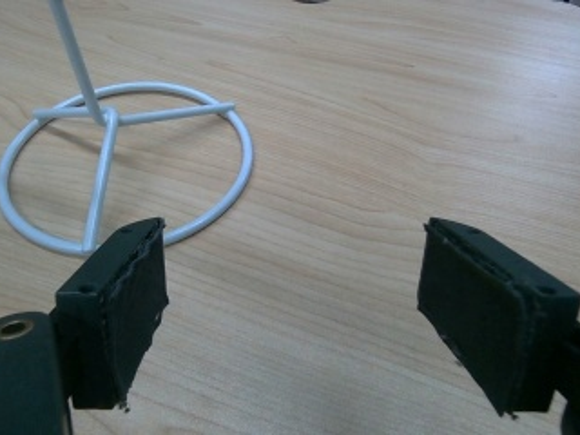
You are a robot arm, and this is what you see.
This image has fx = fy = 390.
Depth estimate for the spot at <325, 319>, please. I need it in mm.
157 mm.
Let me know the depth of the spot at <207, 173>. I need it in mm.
205 mm.
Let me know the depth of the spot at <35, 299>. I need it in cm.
15.1 cm.
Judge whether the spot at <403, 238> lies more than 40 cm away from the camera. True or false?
False.
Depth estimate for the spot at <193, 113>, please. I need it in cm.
22.1 cm.
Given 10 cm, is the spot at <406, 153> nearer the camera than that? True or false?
False.
